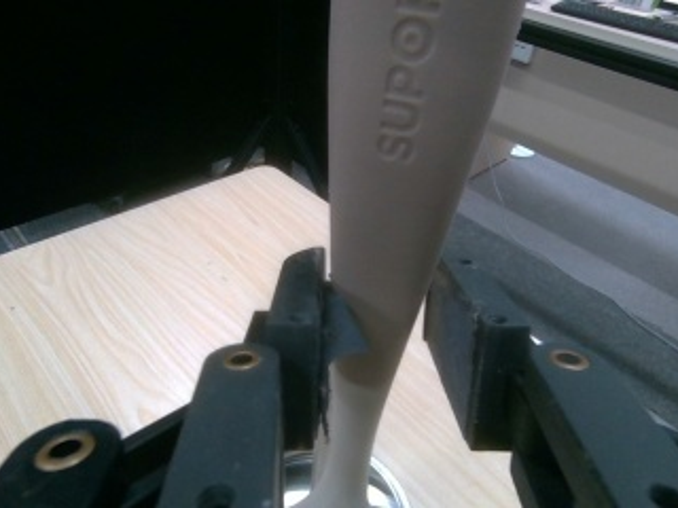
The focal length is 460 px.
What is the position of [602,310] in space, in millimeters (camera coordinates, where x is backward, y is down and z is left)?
(-1561, 190, -891)

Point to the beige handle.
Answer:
(403,180)

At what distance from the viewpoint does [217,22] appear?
3.787 feet

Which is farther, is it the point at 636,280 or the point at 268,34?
the point at 636,280

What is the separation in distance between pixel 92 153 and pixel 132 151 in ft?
0.33

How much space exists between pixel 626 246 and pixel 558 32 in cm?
116.7

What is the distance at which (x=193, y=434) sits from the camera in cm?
5.5

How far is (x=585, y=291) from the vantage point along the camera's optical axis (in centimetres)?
162.7

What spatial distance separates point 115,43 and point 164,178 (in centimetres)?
37.8

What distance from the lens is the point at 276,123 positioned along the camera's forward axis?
59.45 inches

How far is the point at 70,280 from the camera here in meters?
0.50

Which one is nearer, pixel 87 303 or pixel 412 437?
pixel 412 437

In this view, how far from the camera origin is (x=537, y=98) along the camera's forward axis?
5.114ft

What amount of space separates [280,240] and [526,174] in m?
1.94

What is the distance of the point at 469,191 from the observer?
2057mm

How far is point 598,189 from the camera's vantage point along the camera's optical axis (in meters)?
2.18

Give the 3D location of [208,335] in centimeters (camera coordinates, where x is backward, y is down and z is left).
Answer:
(-46.1, 8.2, 13.1)

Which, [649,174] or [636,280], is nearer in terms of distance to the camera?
[649,174]
